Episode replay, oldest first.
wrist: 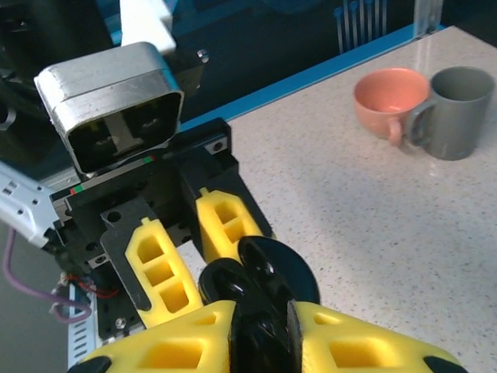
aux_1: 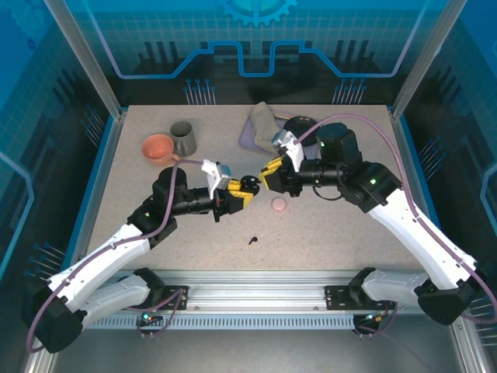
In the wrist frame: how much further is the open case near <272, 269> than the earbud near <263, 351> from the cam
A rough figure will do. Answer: 49mm.
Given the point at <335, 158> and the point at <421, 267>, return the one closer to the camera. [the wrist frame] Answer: The point at <421, 267>.
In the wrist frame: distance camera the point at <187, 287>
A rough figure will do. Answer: 149mm.
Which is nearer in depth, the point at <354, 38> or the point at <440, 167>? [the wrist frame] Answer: The point at <440, 167>.
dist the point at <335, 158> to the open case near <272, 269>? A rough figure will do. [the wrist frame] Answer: 483mm.
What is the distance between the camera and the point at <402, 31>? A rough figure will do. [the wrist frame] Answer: 813mm.
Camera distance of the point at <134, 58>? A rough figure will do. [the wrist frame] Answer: 122mm.
